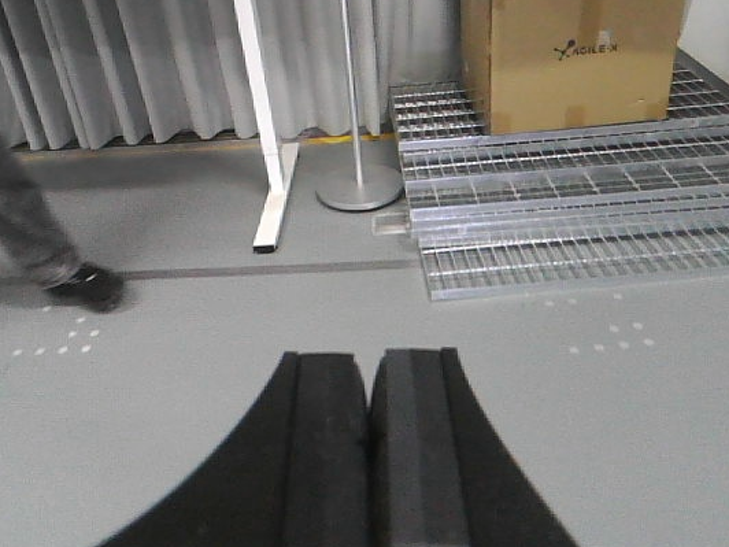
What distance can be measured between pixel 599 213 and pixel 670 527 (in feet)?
2.653

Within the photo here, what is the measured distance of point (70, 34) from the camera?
2.180m

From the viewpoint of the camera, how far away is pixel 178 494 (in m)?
0.092

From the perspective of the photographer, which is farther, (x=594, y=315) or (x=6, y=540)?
(x=594, y=315)

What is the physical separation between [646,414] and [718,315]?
1.172ft

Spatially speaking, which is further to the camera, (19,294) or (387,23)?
(387,23)

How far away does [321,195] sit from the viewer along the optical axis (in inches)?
78.88

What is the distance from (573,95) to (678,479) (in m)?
1.001

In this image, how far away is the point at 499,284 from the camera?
5.227ft

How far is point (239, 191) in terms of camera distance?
6.922 feet

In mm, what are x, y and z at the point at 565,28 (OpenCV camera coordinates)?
(497, -608, 1644)

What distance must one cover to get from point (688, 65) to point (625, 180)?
69.3cm

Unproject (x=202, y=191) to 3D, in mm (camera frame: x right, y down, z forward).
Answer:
(-511, -259, 2119)

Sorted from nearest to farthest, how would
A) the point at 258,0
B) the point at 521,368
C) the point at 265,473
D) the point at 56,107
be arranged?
the point at 265,473 < the point at 521,368 < the point at 258,0 < the point at 56,107

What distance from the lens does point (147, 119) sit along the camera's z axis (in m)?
2.381

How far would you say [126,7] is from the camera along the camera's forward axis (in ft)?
6.977

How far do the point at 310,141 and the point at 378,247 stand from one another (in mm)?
758

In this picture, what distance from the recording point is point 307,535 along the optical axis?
89 mm

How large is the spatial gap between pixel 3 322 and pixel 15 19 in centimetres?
109.4

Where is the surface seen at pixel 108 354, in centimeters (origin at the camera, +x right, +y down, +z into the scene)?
(-56.3, 17.7, 151.7)

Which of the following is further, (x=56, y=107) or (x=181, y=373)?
(x=56, y=107)

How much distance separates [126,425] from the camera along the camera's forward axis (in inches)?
52.75

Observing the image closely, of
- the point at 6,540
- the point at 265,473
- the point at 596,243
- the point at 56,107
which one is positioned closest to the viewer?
the point at 265,473
